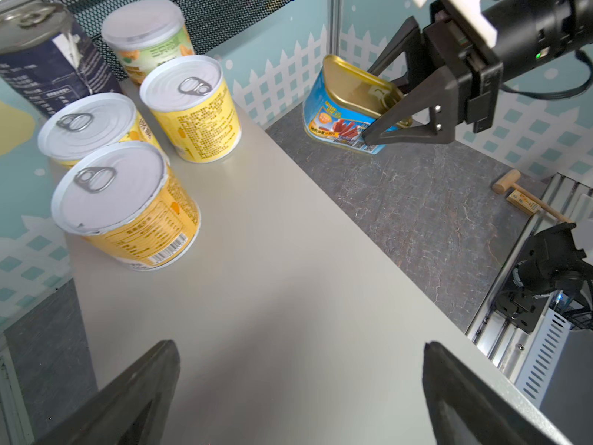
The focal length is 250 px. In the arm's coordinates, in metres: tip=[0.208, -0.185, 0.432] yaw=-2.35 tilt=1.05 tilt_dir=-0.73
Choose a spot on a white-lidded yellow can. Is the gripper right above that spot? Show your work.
White-lidded yellow can: at (121, 201)
Going straight down, the gripper lands at: (306, 371)
Offset right in the picture ≈ -0.116 m
Offset up in the picture ≈ 0.089 m
Picture right, in the arm's axes = (cos(yaw), sin(yaw)) = (cos(-2.35), sin(-2.35)) = (-0.703, -0.711)
Picture up, in the arm's axes = (-sin(yaw), cos(yaw)) = (0.711, -0.703)
Move = offset right * picture right + offset up * picture up = -0.116 * (-0.703, -0.711) + 0.089 * (0.711, -0.703) = (0.145, 0.020) m
New position = tip + move = (0.208, -0.185) + (0.145, 0.020) = (0.353, -0.165) m
Distance to move = sqrt(0.145^2 + 0.020^2) = 0.146 m
Lined up (within 0.02 m)? 0.146 >= 0.02, so no
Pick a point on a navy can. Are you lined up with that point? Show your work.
Navy can: at (32, 43)
Going straight down, the gripper lands at: (306, 371)
Offset right in the picture ≈ -0.194 m
Offset up in the picture ≈ 0.195 m
Picture right, in the arm's axes = (cos(yaw), sin(yaw)) = (cos(-2.35), sin(-2.35)) = (-0.703, -0.711)
Picture up, in the arm's axes = (-sin(yaw), cos(yaw)) = (0.711, -0.703)
Move = offset right * picture right + offset up * picture up = -0.194 * (-0.703, -0.711) + 0.195 * (0.711, -0.703) = (0.275, 0.001) m
New position = tip + move = (0.208, -0.185) + (0.275, 0.001) = (0.483, -0.184) m
Distance to move = sqrt(0.275^2 + 0.001^2) = 0.275 m
Lined up (within 0.02 m)? 0.275 >= 0.02, so no
